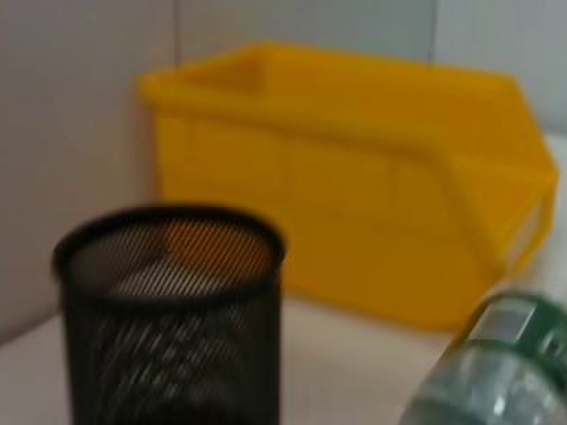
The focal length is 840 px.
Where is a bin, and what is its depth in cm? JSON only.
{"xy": [348, 178], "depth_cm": 43.8}
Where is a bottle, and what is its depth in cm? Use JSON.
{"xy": [506, 358], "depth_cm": 32.7}
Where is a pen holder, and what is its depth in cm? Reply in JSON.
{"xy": [168, 316], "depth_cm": 27.3}
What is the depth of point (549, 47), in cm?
82.8
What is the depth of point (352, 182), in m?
0.438
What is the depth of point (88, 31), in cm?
44.8
